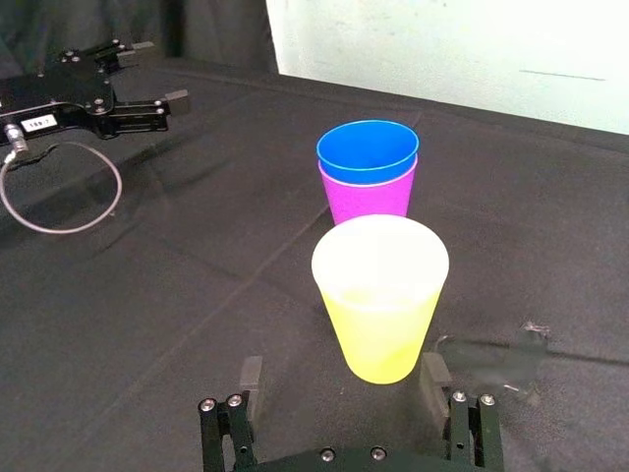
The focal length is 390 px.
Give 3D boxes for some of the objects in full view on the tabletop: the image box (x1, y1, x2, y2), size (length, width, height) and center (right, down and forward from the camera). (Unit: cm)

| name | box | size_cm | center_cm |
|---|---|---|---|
| yellow cup | [312, 214, 449, 384] | [6.1, 5.8, 8.3] | [3.5, 4.1, 20.9] |

